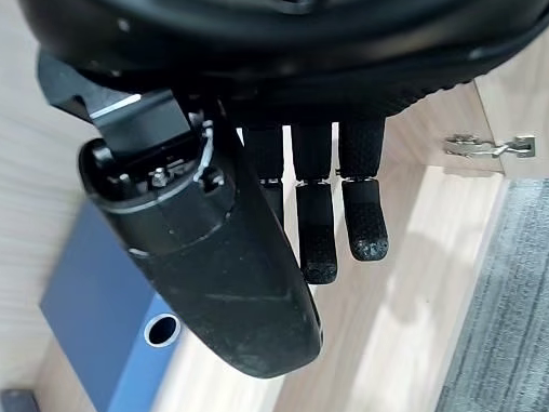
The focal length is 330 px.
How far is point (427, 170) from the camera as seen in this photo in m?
0.514

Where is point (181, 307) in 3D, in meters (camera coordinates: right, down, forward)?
(-0.020, 0.022, 0.069)

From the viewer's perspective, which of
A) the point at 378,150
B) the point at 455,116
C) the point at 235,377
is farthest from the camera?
the point at 455,116

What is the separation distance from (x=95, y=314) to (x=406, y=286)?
41.2cm

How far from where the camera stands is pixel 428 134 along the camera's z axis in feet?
1.392

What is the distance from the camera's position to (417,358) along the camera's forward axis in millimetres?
459

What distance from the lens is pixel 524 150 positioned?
393 millimetres

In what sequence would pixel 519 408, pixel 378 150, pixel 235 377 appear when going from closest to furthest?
pixel 378 150 < pixel 235 377 < pixel 519 408

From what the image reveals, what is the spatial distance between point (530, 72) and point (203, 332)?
33.6 centimetres

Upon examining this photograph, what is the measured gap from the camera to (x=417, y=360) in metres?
0.458

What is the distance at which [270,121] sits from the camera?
94 mm

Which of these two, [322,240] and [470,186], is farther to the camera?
[470,186]

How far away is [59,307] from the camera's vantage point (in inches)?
14.04

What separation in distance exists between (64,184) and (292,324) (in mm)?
402

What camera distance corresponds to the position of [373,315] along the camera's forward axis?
1.653ft

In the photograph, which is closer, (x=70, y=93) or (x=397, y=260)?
(x=70, y=93)

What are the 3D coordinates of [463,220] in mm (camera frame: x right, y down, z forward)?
(268, 20, 471)

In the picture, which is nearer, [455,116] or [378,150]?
[378,150]

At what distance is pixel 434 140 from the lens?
431 mm

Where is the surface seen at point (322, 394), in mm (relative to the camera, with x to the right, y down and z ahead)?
(76, 297, 514)

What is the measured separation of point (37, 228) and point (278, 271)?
0.413 m

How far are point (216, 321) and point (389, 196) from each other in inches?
19.94

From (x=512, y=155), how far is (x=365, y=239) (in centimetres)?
37.4
